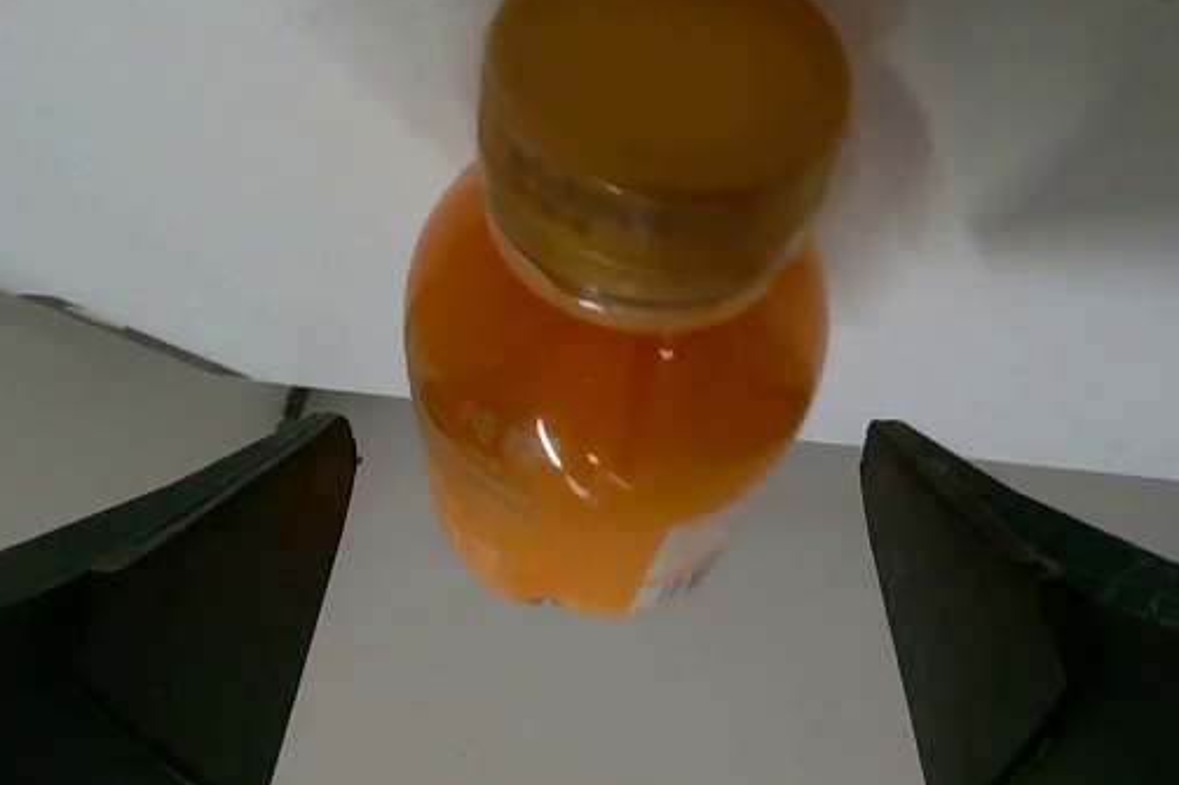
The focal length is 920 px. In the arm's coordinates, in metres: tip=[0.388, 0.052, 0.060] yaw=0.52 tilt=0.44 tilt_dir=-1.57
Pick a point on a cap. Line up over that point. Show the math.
Cap: at (659, 92)
Where the gripper would land: (603, 438)
Offset right in the image ≈ 0.003 m
Offset up in the image ≈ 0.068 m
Image right, in the arm's axes = (cos(yaw), sin(yaw)) = (cos(0.52), sin(0.52)) = (0.868, 0.497)
Image up, in the arm's axes = (-sin(yaw), cos(yaw)) = (-0.497, 0.868)
Move = offset right × image right + offset up × image up = 0.003 × (0.868, 0.497) + 0.068 × (-0.497, 0.868) = (-0.031, 0.061) m
Goal = tip + move = (0.388, 0.052) + (-0.031, 0.061) = (0.357, 0.113) m
Length of the move = √((-0.031)² + 0.061²) = 0.068 m
Lined up to begin with (within 0.02 m)? 0.068 ≥ 0.02, so no
